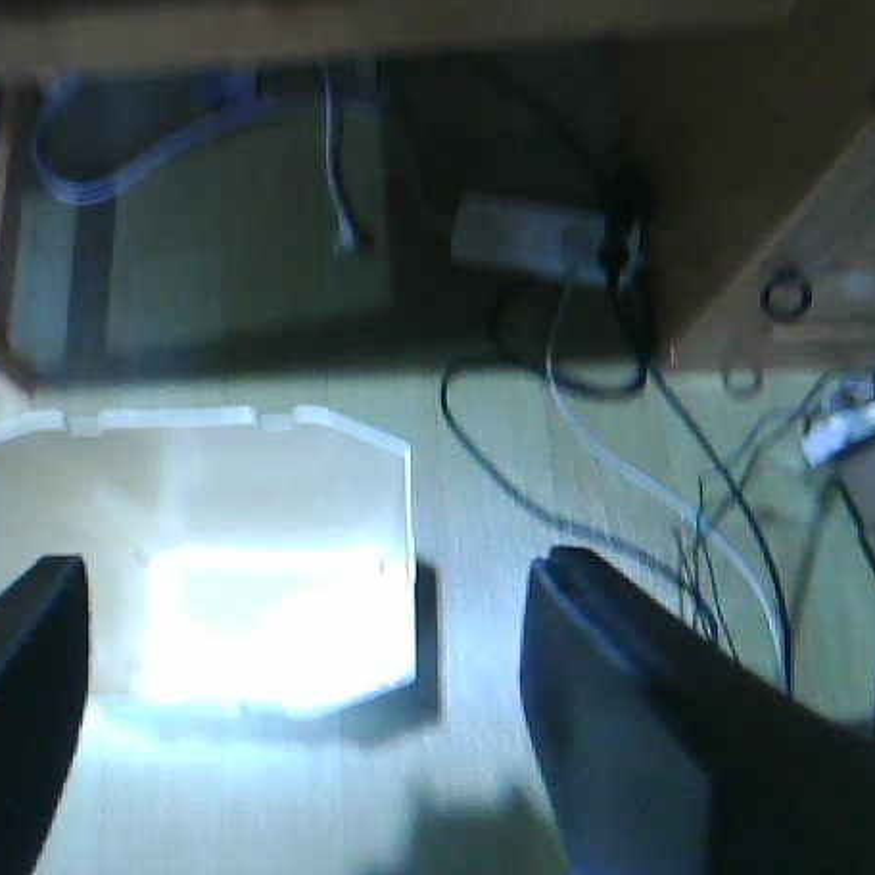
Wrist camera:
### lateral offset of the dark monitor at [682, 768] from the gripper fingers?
right: 3 cm

